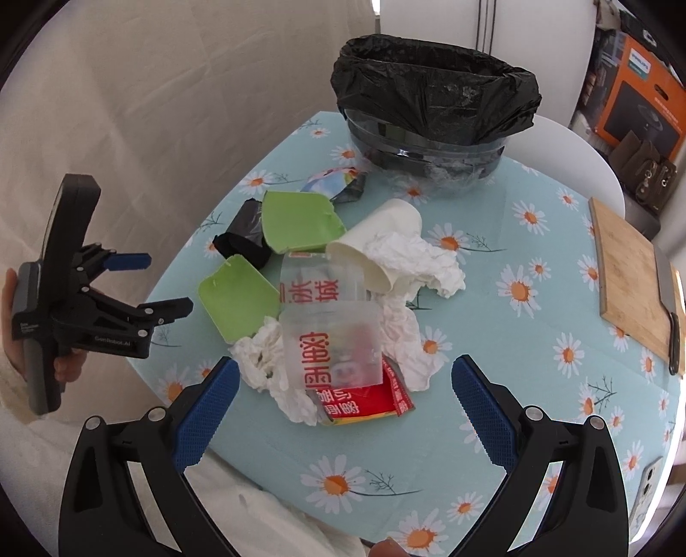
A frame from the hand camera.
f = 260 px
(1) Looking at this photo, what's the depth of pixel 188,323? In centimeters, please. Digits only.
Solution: 28.5
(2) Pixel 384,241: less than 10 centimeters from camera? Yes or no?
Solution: no
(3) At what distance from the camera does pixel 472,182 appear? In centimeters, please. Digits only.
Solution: 30.1
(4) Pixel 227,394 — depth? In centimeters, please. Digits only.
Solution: 9.4
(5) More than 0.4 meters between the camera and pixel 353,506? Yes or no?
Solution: no
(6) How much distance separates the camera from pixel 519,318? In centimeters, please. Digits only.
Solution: 24.6
